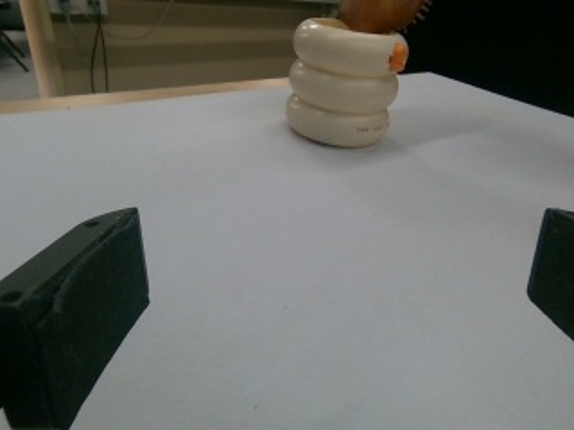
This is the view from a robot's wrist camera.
### Need the closer of the point at (169, 135) and the point at (487, 359) to the camera.
The point at (487, 359).

### For my depth test, please say which of the cup located at (343, 83) and the point at (133, 33) is the farther object.
The point at (133, 33).

### So is the point at (232, 224) further from the camera than 15 in, would you say?
Nope.

### Say the depth of the point at (490, 371). In inches, please.
About 6.7 in.

### Depth of the point at (6, 17) from the viewer? In inches, please.
About 108.4 in.

### How far is the point at (573, 56) from me, looking through this camera? In inches, please.
About 25.7 in.

